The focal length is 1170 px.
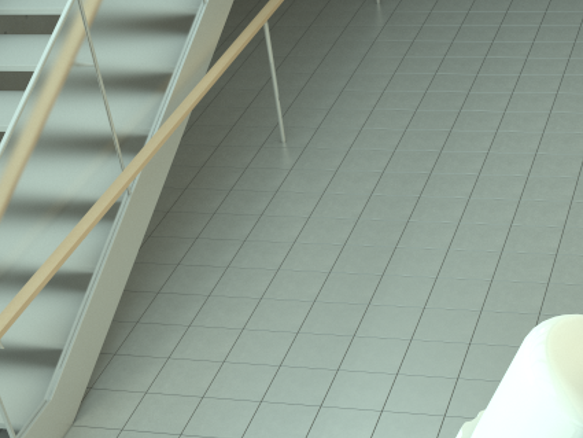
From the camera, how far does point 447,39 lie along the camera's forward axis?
10150mm

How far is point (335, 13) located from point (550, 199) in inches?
155

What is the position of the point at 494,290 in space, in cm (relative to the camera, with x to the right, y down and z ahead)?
(114, 38, 672)

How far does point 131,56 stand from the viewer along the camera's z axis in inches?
271

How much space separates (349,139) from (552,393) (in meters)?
8.32

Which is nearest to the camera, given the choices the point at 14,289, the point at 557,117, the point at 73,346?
the point at 14,289

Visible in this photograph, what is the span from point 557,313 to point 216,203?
262 cm

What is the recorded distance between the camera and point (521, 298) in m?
6.60

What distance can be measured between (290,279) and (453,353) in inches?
50.8

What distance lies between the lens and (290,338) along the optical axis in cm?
656

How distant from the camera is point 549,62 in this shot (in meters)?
9.48

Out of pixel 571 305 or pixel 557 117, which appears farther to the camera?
pixel 557 117

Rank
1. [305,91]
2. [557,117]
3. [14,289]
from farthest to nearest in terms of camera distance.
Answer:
[305,91]
[557,117]
[14,289]

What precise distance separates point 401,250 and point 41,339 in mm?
2342

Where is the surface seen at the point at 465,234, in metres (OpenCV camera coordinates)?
(1.05, 0.08, 7.33)

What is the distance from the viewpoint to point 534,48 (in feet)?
32.0

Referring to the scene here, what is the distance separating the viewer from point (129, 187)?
6.82 m

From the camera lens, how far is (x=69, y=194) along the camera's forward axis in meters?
6.22

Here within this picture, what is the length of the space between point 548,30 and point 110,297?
4977mm

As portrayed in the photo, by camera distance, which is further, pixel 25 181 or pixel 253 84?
pixel 253 84

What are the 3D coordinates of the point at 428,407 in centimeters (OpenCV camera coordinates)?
(68, 90, 583)

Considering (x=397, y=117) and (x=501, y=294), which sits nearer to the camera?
(x=501, y=294)

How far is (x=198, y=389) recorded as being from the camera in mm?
6236
